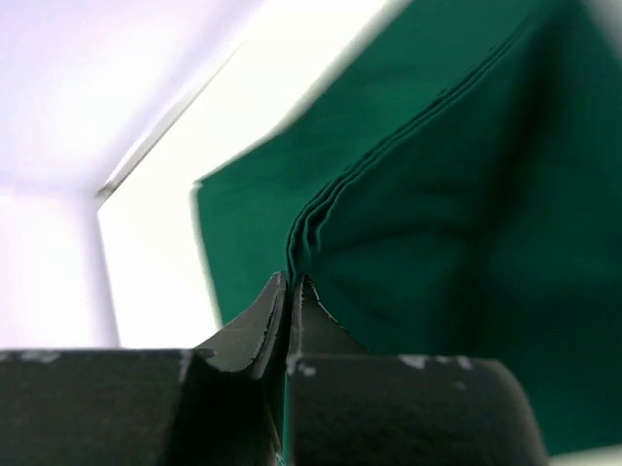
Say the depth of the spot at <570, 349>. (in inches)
I'd say 8.0 in.
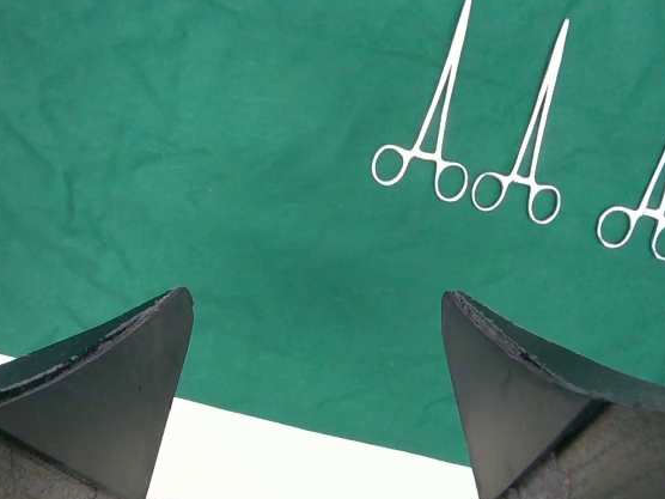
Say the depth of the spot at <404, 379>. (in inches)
I'd say 14.6 in.
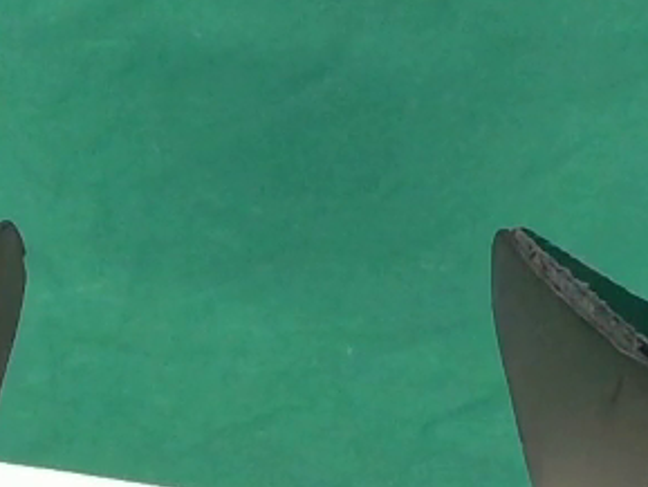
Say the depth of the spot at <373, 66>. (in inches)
I'd say 11.7 in.
